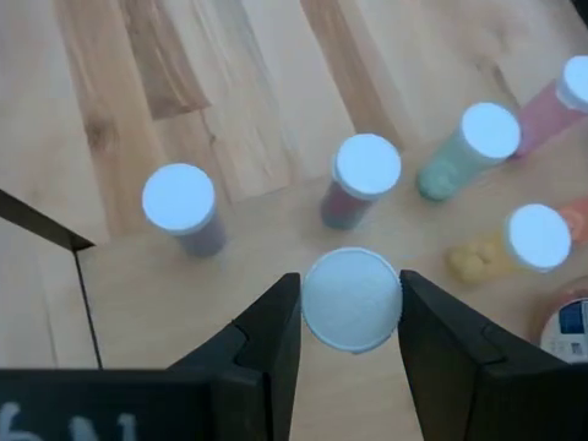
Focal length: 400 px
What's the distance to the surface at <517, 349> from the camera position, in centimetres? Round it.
6

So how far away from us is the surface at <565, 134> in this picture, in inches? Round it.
9

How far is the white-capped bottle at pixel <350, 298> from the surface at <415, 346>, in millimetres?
18

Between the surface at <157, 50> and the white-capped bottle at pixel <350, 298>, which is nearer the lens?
white-capped bottle at pixel <350, 298>

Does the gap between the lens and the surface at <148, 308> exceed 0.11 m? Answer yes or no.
yes

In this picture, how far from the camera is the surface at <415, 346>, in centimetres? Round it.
9

